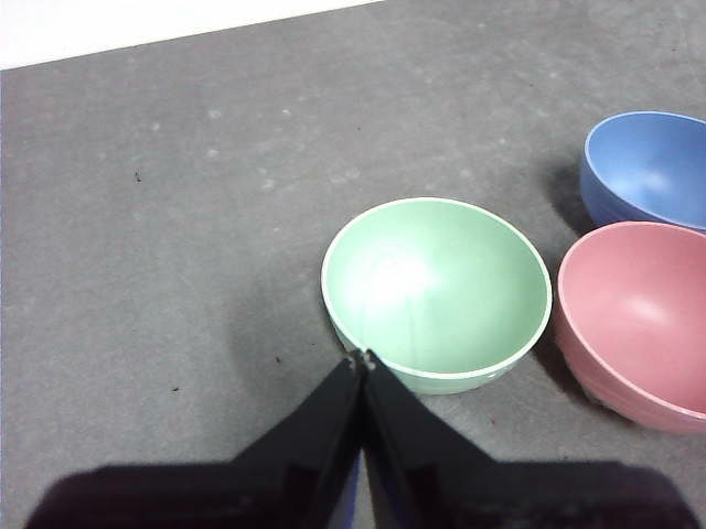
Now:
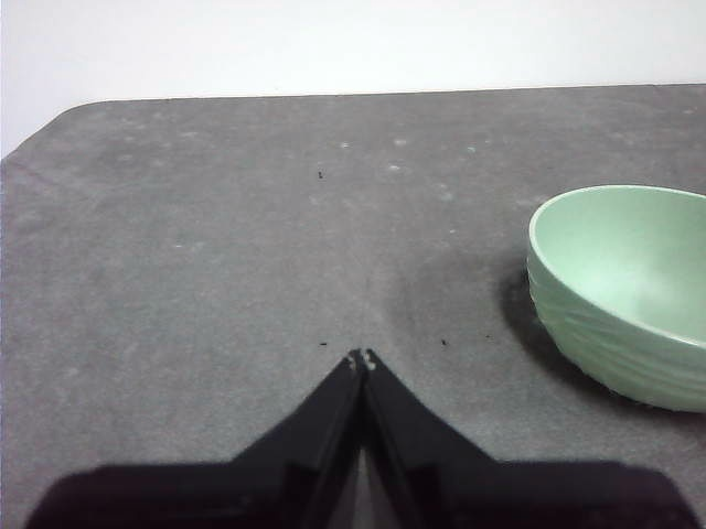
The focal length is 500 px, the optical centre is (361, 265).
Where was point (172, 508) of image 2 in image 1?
on the gripper
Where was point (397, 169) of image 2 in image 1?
[216, 154]
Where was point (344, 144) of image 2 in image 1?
[156, 126]
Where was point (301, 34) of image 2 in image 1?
out of view
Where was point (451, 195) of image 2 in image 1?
[272, 182]
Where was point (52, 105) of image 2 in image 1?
out of view
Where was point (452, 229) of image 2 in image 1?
[276, 227]
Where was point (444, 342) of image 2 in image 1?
[277, 359]
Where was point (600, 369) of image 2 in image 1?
hidden
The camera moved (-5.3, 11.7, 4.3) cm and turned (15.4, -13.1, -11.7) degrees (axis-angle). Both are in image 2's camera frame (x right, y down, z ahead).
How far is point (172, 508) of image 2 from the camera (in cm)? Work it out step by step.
In image 1: it moves with the camera, so can't triangulate
Depth by eye: about 5.2 cm
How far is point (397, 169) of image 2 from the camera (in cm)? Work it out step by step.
In image 1: (216, 154)
Lens distortion: small
Without the rotation = (216, 154) rotated by (-15.4, 13.1, 11.7) degrees = (347, 277)
Parallax in y = 277 - 169 = 108 px
Pixels from centre = 277 - 265 = 12 px
Depth = (focal length * move down - pixels from centre * move ahead) / parallax = (500 * 11.7 - 12 * 4.3) / 108 = (5850 - 51.6) / 108 = 5798.4 / 108 = 53.7 cm
